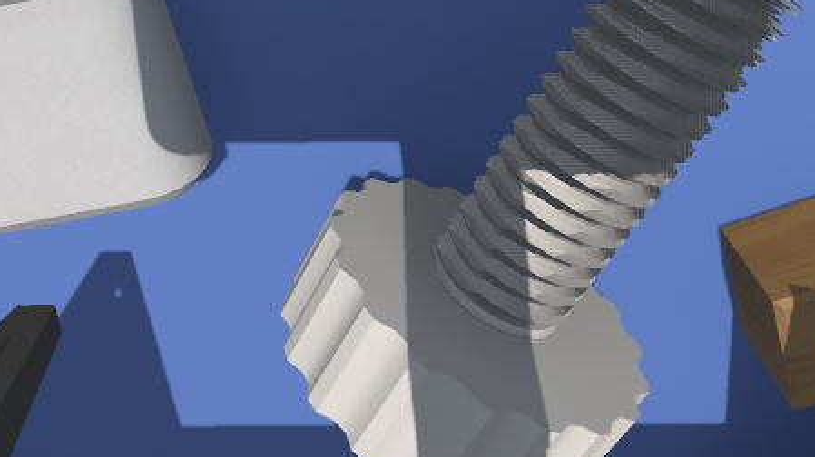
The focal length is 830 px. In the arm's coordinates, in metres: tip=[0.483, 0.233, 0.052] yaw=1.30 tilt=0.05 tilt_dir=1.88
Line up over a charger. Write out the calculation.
Charger: at (31, 62)
Going straight down, the gripper lands at: (425, 208)
Gap right in the image ≈ -0.049 m
Gap up in the image ≈ 0.032 m
Image right, in the arm's axes = (cos(yaw), sin(yaw)) = (cos(1.30), sin(1.30)) = (0.267, 0.964)
Image up, in the arm's axes = (-sin(yaw), cos(yaw)) = (-0.964, 0.267)
Move = gap right · image right + gap up · image up = -0.049 · (0.267, 0.964) + 0.032 · (-0.964, 0.267) = (-0.044, -0.039) m
New position = tip + move = (0.483, 0.233) + (-0.044, -0.039) = (0.439, 0.194) m
Length of the move = √((-0.044)² + (-0.039)²) = 0.059 m
Lined up before the move (within 0.02 m)? 0.059 ≥ 0.02, so no
